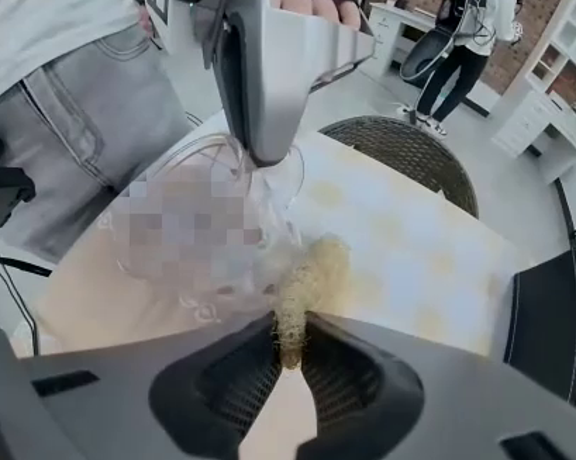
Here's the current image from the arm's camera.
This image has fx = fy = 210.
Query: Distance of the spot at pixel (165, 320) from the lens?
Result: Its depth is about 16 cm.
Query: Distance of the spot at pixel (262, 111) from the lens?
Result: Its depth is about 10 cm.
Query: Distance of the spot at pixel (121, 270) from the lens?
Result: Its depth is about 18 cm.
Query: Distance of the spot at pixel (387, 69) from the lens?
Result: Its depth is about 197 cm.
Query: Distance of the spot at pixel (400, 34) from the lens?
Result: Its depth is about 161 cm.
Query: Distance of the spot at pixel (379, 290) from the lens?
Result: Its depth is about 19 cm.
